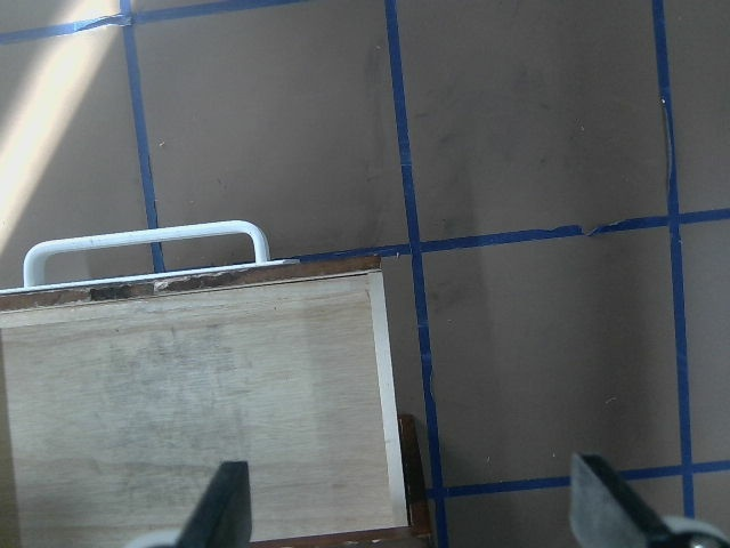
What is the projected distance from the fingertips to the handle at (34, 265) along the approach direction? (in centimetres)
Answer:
19.9 cm
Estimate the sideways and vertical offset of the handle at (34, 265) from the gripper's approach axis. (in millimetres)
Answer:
238 mm to the left; 44 mm up
